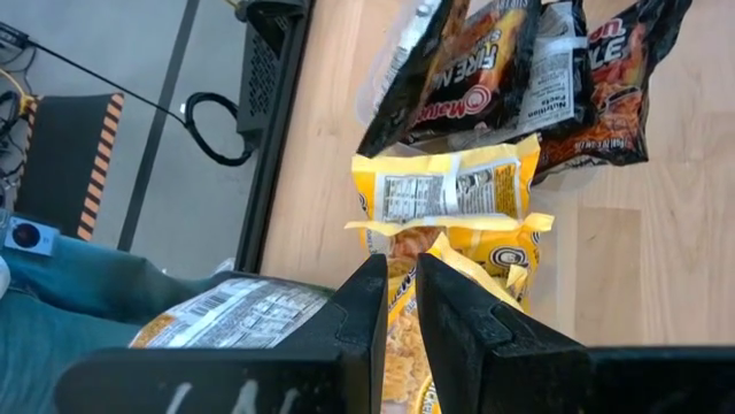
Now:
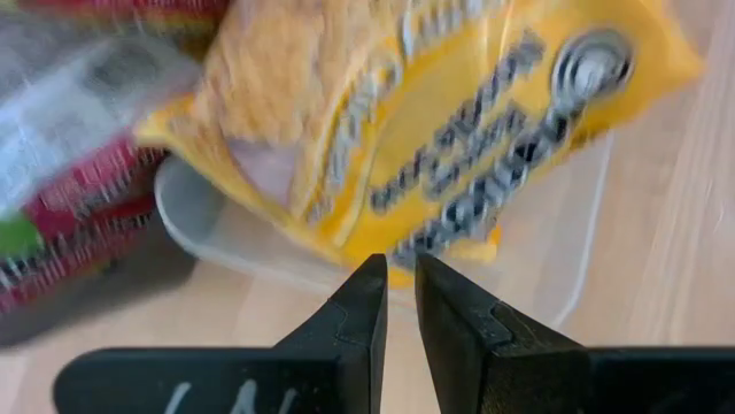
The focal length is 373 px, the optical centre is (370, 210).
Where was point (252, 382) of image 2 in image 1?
on the gripper
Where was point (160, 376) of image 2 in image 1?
on the gripper
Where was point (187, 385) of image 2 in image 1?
on the gripper
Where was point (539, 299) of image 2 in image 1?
out of view
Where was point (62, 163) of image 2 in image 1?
out of view
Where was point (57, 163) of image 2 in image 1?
out of view
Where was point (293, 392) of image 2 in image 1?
on the gripper
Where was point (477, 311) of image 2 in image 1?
on the gripper
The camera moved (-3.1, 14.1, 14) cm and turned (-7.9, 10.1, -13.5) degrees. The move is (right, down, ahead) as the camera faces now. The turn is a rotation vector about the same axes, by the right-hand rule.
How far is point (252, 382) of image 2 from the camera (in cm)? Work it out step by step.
In image 1: it moves with the camera, so can't triangulate
Estimated depth ≈ 3.5 cm
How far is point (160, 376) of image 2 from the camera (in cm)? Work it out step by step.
In image 1: it moves with the camera, so can't triangulate
Estimated depth ≈ 3.5 cm
